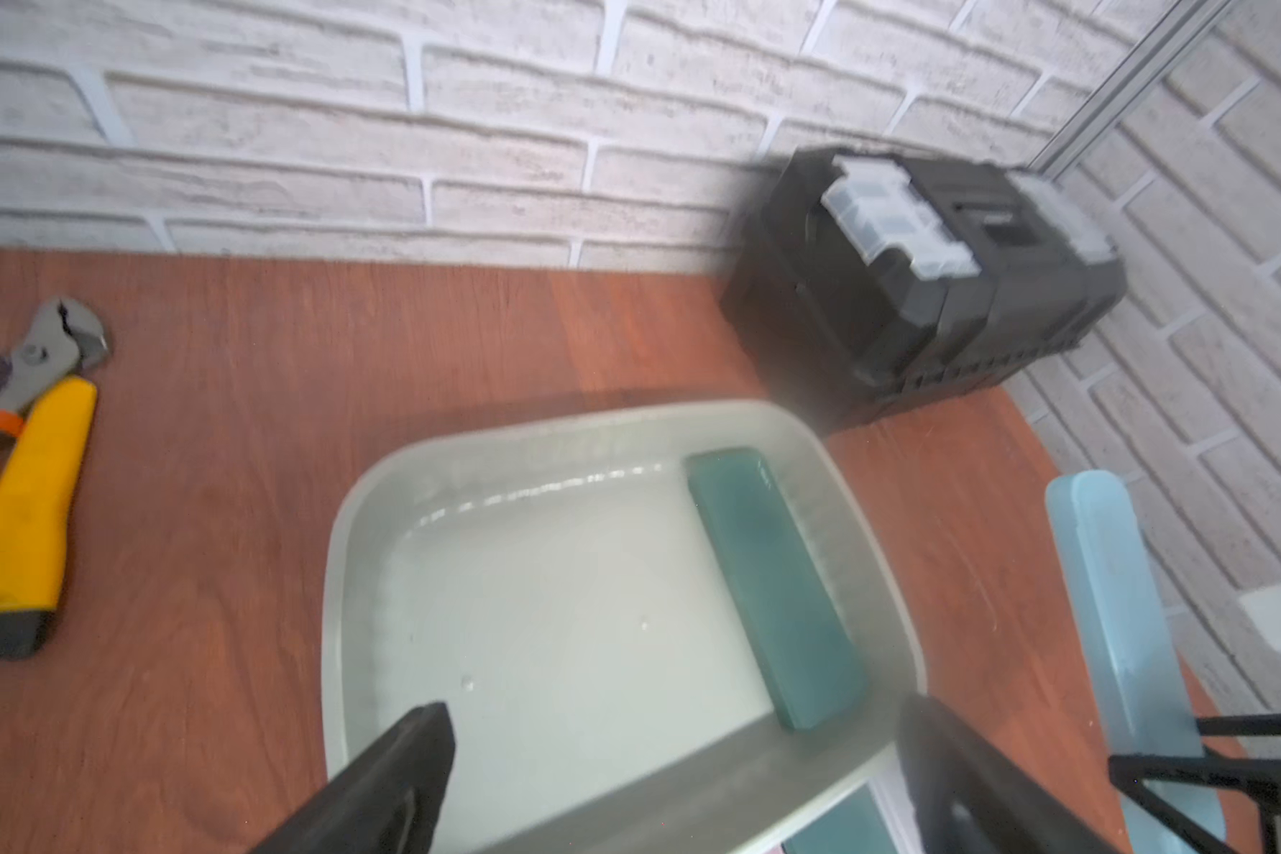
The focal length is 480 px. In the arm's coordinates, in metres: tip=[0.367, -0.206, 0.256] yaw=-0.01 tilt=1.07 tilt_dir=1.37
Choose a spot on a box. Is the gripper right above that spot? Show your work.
Box: at (343, 597)
Going straight down, the gripper lands at: (549, 755)
Error right in the image ≈ -0.118 m
Error up in the image ≈ 0.063 m
Image right, in the arm's axes = (cos(yaw), sin(yaw)) = (cos(-0.01), sin(-0.01)) = (1.000, -0.010)
Image up, in the arm's axes = (-sin(yaw), cos(yaw)) = (0.010, 1.000)
Move = error right · image right + error up · image up = -0.118 · (1.000, -0.010) + 0.063 · (0.010, 1.000) = (-0.117, 0.064) m
Goal = tip + move = (0.367, -0.206) + (-0.117, 0.064) = (0.250, -0.142) m
Length of the move = √((-0.117)² + 0.064²) = 0.133 m
Lined up (within 0.02 m)? 0.133 ≥ 0.02, so no
